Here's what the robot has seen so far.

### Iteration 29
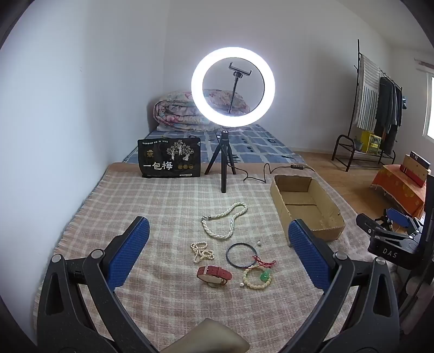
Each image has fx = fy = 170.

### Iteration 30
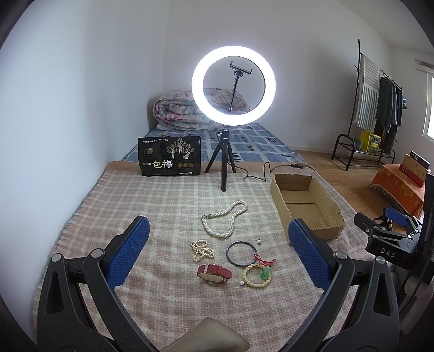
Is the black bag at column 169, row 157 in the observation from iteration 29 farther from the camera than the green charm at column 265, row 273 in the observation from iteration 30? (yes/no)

Yes.

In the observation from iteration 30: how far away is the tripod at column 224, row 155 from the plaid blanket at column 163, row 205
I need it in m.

0.258

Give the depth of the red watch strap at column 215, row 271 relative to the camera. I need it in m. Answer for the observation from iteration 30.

0.250

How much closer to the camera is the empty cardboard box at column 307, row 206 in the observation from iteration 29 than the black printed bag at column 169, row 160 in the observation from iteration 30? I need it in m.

0.103

